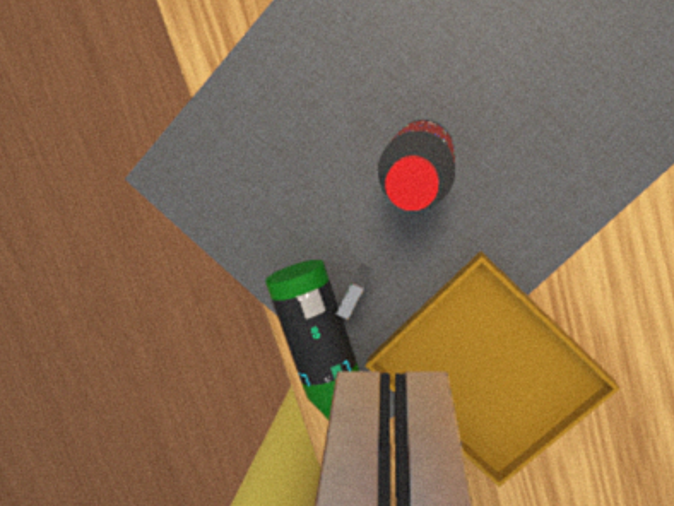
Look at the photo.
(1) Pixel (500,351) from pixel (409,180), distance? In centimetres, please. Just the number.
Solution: 24.5
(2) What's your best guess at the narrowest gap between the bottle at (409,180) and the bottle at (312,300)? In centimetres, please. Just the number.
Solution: 9.5
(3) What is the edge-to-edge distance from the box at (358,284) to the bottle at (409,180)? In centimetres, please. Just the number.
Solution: 8.5
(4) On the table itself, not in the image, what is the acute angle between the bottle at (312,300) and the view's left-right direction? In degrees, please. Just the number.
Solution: 72
